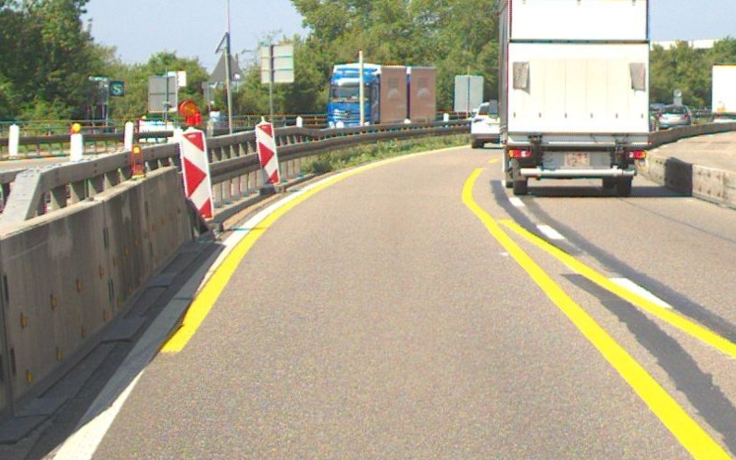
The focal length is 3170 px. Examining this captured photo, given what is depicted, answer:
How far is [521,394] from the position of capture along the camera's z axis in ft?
54.9

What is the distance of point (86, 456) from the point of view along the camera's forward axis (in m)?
13.8

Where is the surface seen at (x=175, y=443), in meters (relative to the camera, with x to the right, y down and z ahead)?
(-0.87, 0.96, 14.43)

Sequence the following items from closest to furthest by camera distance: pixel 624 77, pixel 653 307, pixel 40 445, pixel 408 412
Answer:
pixel 40 445, pixel 408 412, pixel 653 307, pixel 624 77

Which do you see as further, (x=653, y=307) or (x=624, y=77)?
(x=624, y=77)

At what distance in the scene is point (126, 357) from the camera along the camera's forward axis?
19.5 meters

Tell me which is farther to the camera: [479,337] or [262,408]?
[479,337]

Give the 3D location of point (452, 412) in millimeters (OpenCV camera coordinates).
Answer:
(423, 908, 15949)

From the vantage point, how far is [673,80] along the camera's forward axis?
1981 inches

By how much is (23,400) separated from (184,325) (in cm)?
735

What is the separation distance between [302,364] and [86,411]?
10.3 feet

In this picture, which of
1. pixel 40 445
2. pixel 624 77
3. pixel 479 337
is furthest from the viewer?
pixel 624 77

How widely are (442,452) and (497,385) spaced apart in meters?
3.47

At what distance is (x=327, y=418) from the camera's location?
15542 millimetres

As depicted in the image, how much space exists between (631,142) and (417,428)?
116 feet

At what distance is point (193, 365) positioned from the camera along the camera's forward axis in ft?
61.2

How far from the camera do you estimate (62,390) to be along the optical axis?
1564 centimetres

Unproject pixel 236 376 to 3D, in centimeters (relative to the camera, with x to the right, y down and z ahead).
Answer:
(-74, 82, 1800)

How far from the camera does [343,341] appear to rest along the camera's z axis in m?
20.6

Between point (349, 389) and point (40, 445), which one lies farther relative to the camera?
point (349, 389)

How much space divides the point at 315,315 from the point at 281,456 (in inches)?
370

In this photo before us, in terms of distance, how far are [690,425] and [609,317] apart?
783cm

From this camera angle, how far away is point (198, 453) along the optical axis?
1399cm
